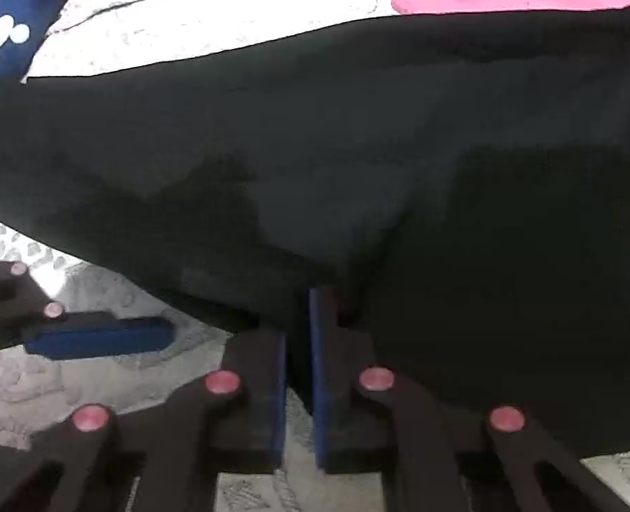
Question: Which is nearest the camera out of point x=554, y=251 and point x=496, y=52?
Answer: Point x=554, y=251.

Question: Would you say point x=148, y=364 is behind point x=69, y=36, depth-wise, from the camera's view?
Answer: Nope.

Question: What distance separates point x=122, y=479 from the camera?
Answer: 2.6 inches.

Question: Work out how far point x=102, y=470 is from point x=122, y=479.
Answer: 0.3 inches.

Question: How far into the scene is point x=102, y=470, counting from the camera?
Answer: 2.4 inches.

Question: Work out how far point x=563, y=481 is from the camera's viewpoint.
Answer: 2.3 inches.

